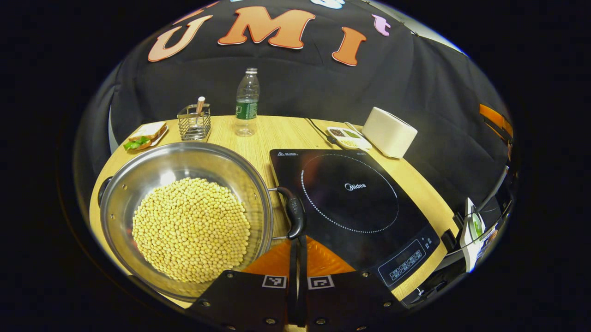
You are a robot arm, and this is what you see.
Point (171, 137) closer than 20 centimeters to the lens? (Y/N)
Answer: N.
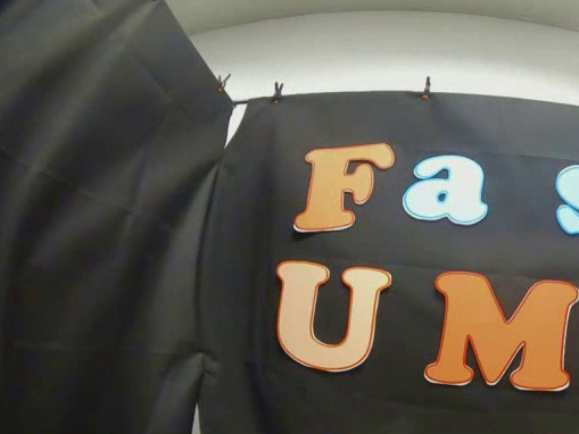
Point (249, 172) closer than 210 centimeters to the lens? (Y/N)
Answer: Y.
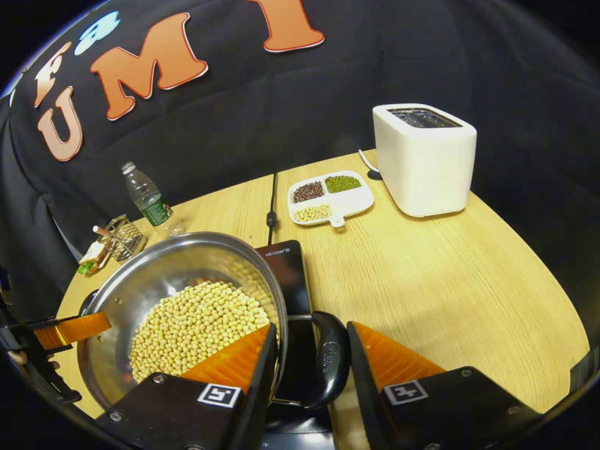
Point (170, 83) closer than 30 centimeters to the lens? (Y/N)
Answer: N.
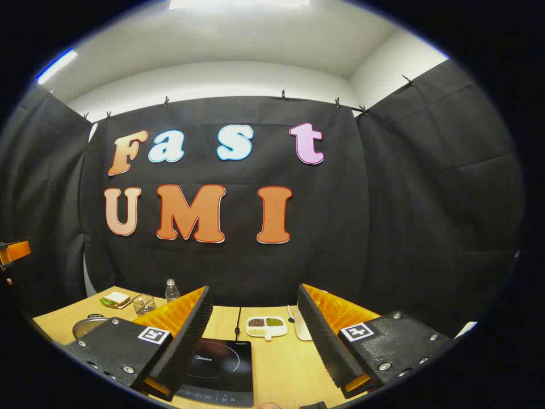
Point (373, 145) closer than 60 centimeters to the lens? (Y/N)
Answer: N.
